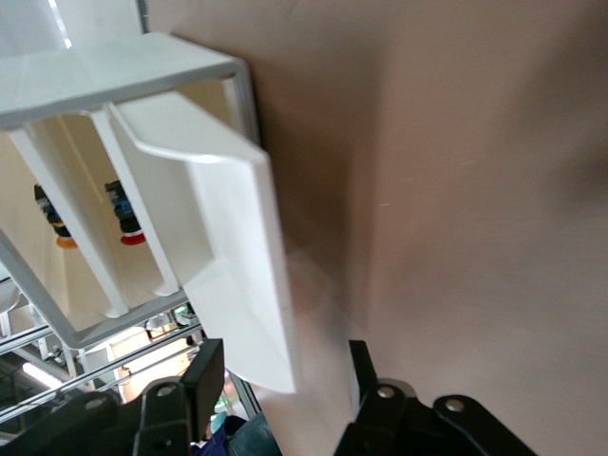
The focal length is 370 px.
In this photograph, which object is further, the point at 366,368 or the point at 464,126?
the point at 464,126

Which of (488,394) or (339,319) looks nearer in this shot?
(488,394)

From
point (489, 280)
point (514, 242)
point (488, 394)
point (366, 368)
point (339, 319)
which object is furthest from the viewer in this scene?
point (339, 319)

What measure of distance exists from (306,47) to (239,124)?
14.7 cm

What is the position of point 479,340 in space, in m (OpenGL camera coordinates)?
(0.113, -0.071, -0.241)

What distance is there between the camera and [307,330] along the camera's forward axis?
54.5 cm

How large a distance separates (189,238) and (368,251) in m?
0.244

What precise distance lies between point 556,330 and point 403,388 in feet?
0.379

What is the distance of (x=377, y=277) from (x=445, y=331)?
0.075 meters

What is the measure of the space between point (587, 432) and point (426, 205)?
150 mm

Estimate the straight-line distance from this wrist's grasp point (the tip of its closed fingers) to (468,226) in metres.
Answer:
0.134

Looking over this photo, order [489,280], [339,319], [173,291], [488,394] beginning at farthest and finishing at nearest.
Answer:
[173,291] → [339,319] → [488,394] → [489,280]

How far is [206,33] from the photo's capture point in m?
0.479

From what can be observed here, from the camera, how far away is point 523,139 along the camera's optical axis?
169mm

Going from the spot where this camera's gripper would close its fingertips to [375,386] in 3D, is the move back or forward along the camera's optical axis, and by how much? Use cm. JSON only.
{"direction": "back", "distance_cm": 4.6}

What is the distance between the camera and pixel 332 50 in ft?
0.877

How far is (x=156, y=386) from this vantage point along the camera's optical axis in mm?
116

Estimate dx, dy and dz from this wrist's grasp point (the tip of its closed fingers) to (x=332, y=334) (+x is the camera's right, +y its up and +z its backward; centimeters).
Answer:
(4.3, -6.7, -29.9)

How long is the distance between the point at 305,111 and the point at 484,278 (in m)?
0.207

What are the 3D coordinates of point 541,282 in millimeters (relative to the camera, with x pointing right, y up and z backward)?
(120, -26, -187)

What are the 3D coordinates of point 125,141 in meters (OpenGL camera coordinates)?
(-0.177, 0.089, -0.358)

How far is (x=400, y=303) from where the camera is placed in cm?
30.6

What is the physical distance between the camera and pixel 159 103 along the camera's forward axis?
335 millimetres

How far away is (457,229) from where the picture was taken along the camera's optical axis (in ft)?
0.735

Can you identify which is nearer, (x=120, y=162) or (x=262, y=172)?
(x=262, y=172)

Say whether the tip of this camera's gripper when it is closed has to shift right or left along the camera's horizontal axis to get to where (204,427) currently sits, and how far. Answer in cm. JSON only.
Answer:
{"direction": "left", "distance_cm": 2.6}

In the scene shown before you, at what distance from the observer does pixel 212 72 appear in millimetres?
375
